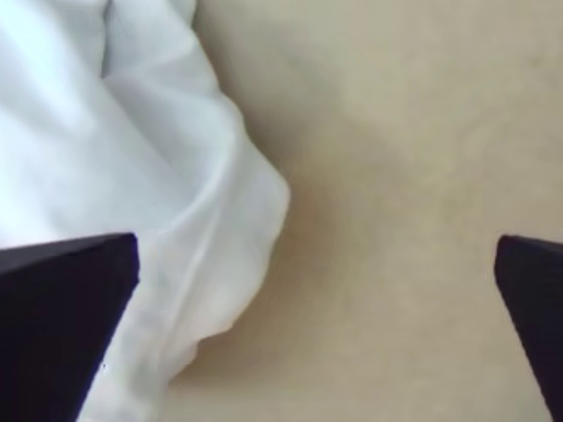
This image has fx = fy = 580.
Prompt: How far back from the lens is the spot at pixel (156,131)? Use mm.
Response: 200 mm from the camera.

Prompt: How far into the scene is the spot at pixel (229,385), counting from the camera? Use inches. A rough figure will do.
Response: About 10 in from the camera.

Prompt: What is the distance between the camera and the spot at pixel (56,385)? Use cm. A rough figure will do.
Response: 8 cm from the camera.

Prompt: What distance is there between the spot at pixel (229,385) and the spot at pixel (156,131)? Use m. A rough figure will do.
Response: approx 0.13 m

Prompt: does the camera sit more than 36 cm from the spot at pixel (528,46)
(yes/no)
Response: no

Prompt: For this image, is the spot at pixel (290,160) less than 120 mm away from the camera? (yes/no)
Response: no

